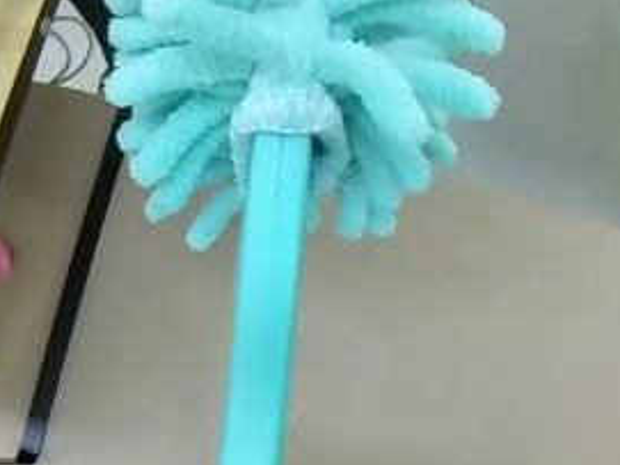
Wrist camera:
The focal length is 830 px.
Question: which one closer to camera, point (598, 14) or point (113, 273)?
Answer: Point (113, 273)

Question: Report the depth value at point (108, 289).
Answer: About 438 millimeters

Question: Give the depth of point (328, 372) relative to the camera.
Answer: About 422 millimeters

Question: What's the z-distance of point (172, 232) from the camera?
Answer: About 446 millimeters

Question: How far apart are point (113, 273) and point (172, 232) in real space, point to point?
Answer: About 39 millimeters

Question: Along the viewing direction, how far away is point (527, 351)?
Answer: About 420 millimeters

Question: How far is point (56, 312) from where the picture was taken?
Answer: About 436 millimeters

